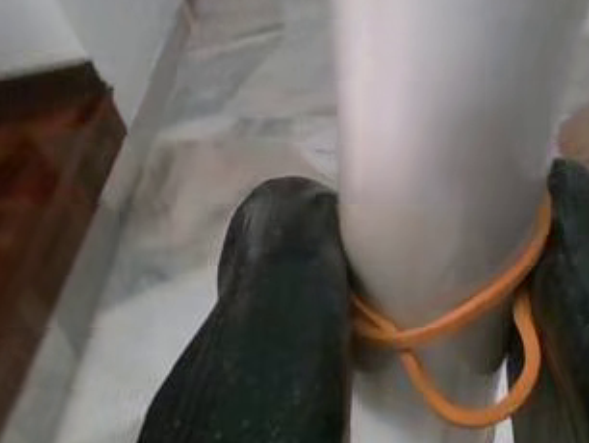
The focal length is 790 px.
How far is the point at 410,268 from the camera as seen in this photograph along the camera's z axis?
0.08 metres

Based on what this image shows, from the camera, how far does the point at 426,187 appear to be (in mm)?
70

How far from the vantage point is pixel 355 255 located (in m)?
0.08

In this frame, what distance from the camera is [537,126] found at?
0.07 metres

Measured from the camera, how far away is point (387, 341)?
0.266 feet

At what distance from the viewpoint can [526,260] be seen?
0.08m

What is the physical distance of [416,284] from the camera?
7.7 centimetres

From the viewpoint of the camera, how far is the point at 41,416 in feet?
3.64
